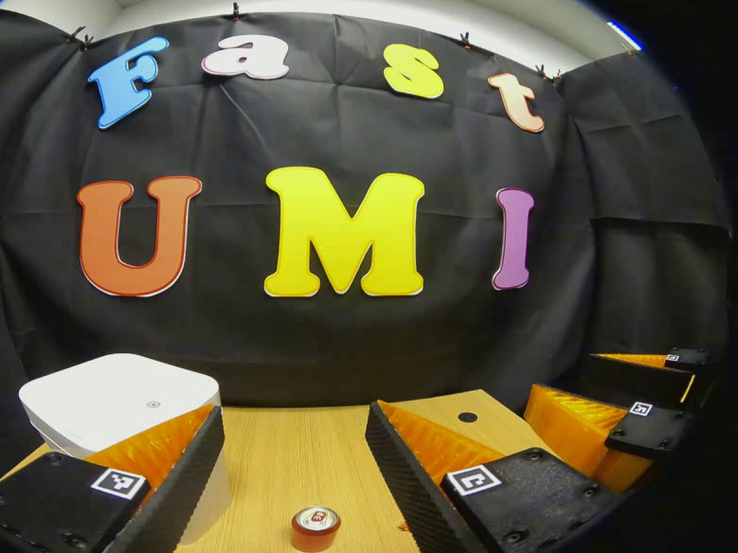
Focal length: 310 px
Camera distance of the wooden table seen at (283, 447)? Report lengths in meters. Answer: 0.50 m from the camera.
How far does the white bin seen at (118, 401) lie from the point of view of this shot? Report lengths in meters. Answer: Somewhere near 0.21 m.
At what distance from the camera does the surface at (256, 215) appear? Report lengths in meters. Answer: Looks like 0.56 m.
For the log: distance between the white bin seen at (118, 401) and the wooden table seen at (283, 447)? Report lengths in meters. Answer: Straight line: 0.39 m.
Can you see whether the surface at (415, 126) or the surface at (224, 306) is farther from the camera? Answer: The surface at (415, 126) sits farther back.
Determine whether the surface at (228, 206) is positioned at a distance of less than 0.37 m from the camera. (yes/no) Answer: No.
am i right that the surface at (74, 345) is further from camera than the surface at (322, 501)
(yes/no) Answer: Yes.
